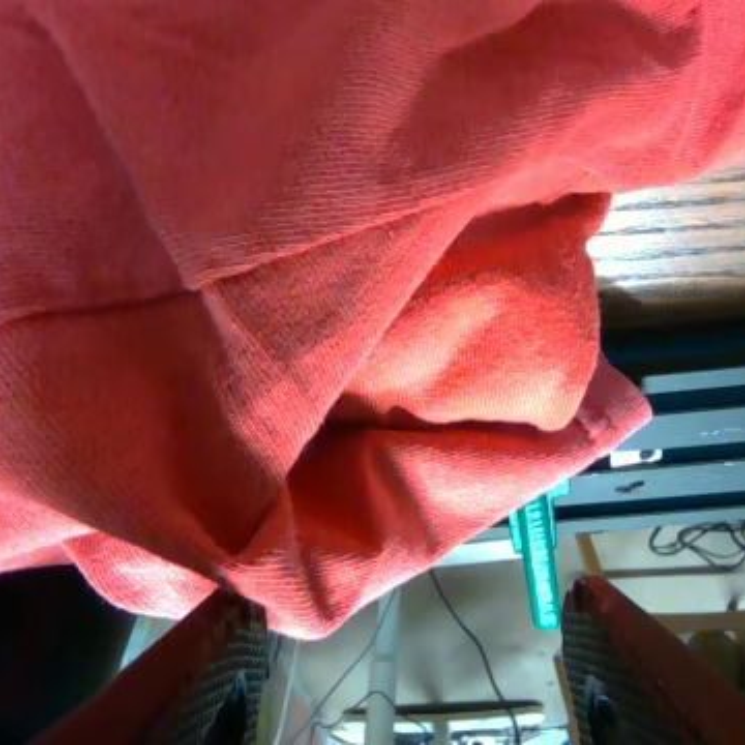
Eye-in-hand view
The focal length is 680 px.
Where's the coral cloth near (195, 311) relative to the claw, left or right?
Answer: left
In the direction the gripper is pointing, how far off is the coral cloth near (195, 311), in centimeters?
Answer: 1.7cm
